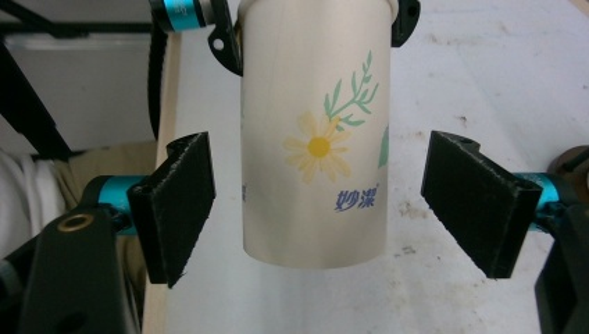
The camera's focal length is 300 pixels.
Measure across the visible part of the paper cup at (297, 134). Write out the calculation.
Actual size ~ 4.2 cm
Opposite edges: (242, 134), (386, 134)
Size in pixels = 386 - 242 = 144 px
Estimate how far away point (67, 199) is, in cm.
30.6
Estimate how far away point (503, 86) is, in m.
0.306
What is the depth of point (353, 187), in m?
0.084
